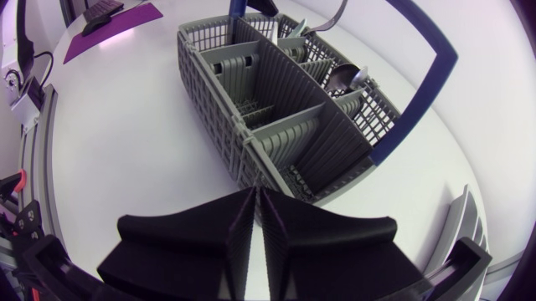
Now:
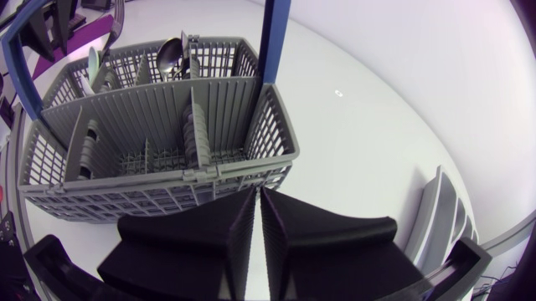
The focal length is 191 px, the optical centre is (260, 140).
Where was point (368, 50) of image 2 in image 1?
[410, 64]
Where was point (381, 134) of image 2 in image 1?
[420, 149]
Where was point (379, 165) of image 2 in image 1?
[417, 179]
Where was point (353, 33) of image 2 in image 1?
[397, 46]
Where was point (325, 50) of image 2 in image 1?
[371, 61]
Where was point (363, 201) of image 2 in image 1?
[403, 212]
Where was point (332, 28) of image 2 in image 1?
[376, 39]
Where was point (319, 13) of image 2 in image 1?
[364, 22]
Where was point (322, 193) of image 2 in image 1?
[372, 201]
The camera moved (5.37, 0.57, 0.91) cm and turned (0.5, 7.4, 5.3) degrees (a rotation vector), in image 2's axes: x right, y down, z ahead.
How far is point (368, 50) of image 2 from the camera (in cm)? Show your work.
In image 1: (410, 64)
Lens distortion: too large to triangulate
Depth by eye ≈ 48.9 cm
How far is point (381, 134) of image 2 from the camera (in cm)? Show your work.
In image 1: (420, 149)
Lens distortion: too large to triangulate
Depth by eye ≈ 33.4 cm
